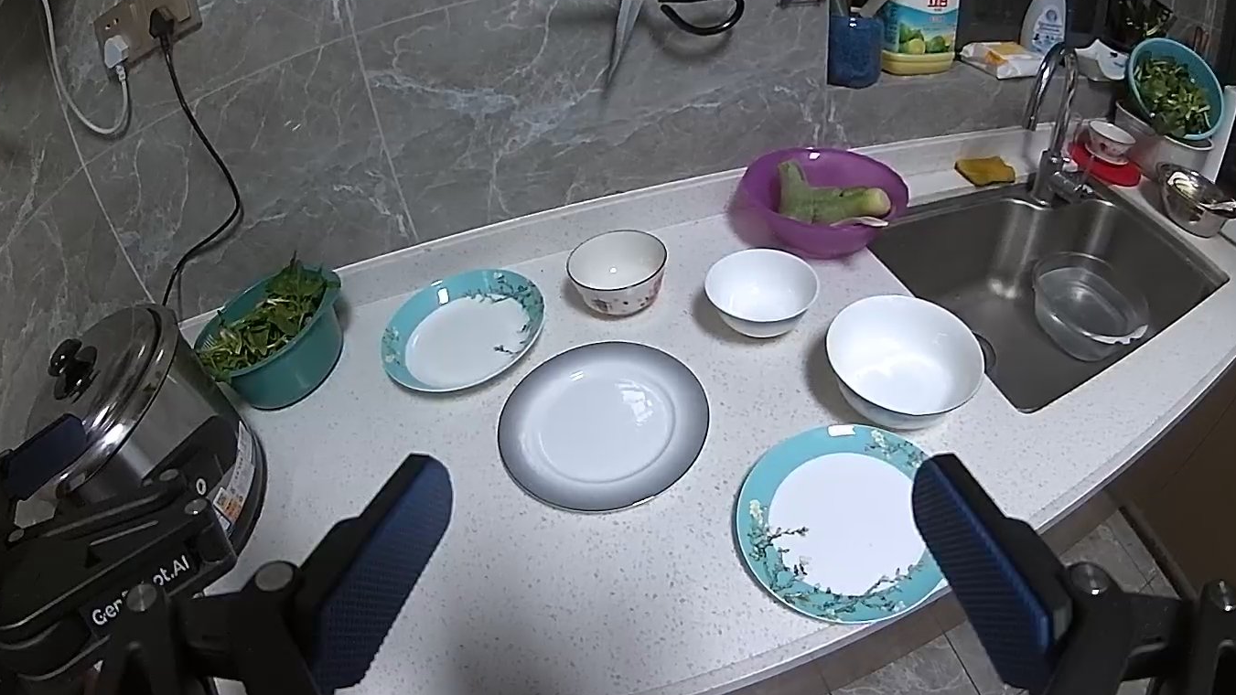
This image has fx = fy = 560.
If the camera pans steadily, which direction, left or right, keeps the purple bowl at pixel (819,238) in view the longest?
right
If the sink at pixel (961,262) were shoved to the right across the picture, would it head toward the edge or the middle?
the edge
